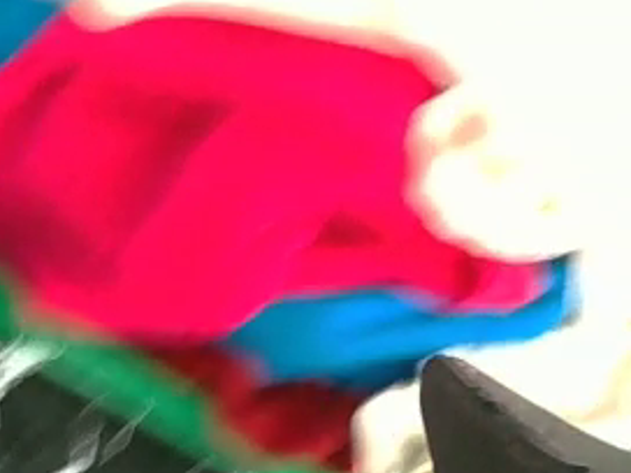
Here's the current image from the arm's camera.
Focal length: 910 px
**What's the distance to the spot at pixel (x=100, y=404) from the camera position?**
33.8 cm

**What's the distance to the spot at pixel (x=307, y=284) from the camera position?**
29.7 cm

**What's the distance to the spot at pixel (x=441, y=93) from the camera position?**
27.9 cm

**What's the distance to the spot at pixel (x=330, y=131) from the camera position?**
26.8 cm

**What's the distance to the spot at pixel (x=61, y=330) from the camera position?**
27.2 cm

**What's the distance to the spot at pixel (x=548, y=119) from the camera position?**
29.4 cm

